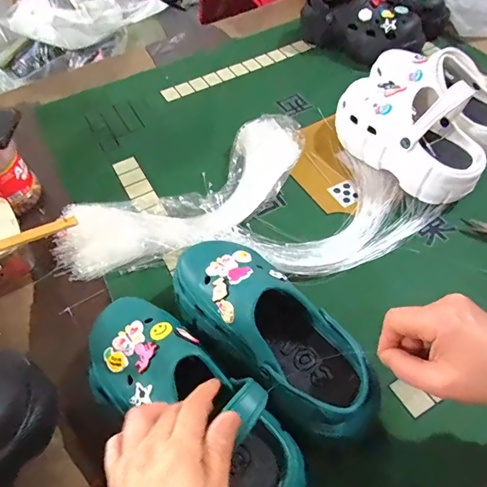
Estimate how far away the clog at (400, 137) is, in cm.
60.2
